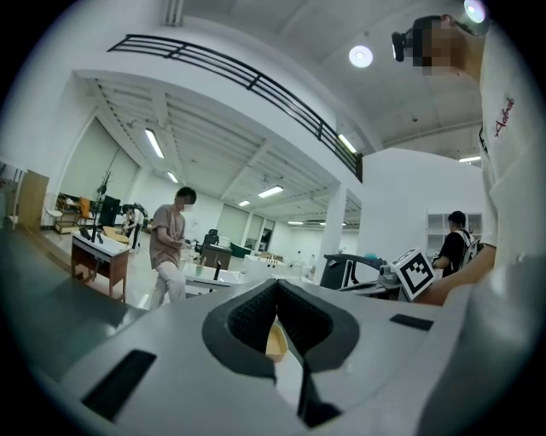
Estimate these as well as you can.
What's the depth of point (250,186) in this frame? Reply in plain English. Point (250,186) sits about 13.9 feet away.
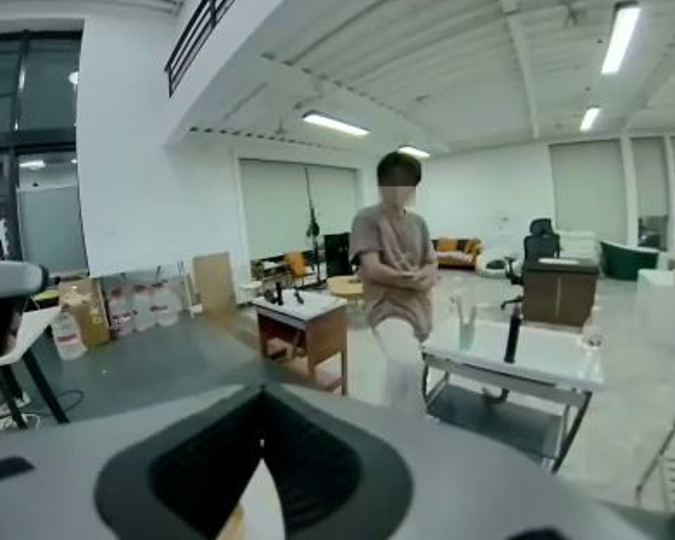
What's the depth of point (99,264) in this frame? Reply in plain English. Point (99,264) sits about 7.9 feet away.
